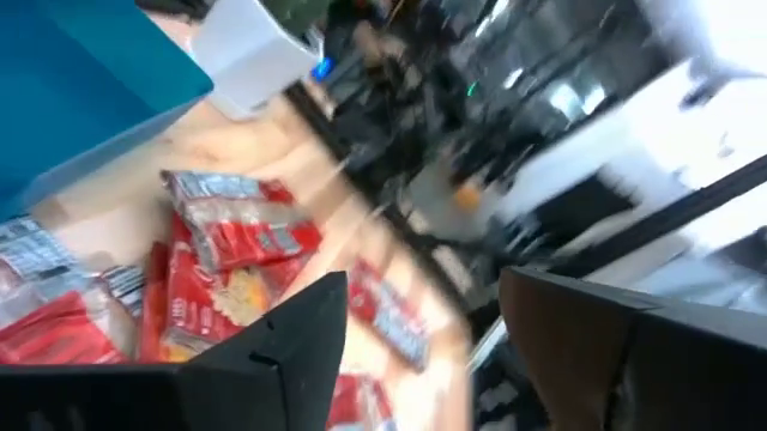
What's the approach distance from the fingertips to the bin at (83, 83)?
27.8 cm from the fingertips.
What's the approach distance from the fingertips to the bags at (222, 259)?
19.9 cm from the fingertips.
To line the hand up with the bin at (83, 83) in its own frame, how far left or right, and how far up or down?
The in-plane displacement from the gripper axis to the bin at (83, 83) amounts to 29.2 cm to the left and 5.3 cm up.
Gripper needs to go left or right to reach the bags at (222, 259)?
Left!
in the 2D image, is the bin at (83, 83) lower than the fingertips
No.
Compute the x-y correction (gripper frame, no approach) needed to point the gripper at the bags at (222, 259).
It's 15.0 cm to the left and 8.8 cm down.
